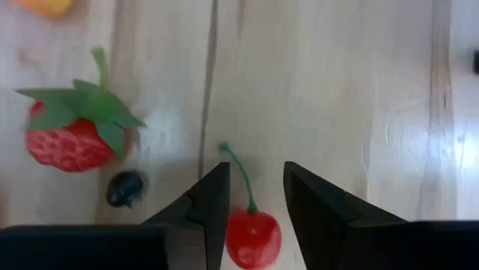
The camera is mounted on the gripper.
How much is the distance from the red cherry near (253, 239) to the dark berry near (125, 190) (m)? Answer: 0.054
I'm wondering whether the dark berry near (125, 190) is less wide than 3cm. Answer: yep
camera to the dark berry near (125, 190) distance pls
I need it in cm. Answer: 9.7
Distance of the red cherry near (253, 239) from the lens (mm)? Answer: 95
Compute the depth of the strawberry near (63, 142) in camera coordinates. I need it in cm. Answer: 7.8
